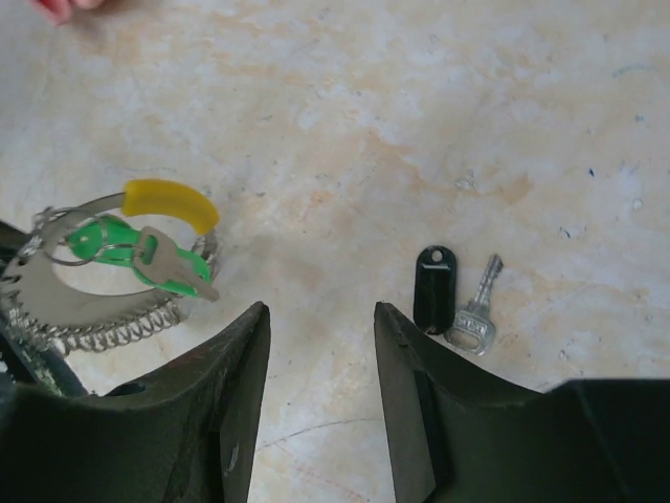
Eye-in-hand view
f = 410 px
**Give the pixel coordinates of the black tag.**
(433,285)

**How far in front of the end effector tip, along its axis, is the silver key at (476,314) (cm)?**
3.4 centimetres

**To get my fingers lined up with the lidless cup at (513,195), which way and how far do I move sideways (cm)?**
can't see any lidless cup

